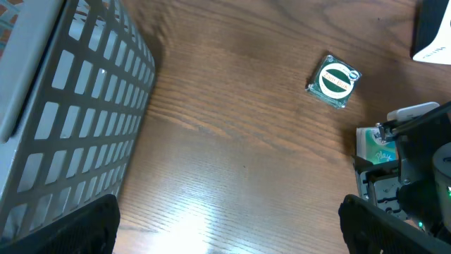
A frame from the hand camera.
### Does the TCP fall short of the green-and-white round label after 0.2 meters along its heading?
yes

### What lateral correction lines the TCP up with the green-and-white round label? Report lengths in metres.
right 0.173 meters

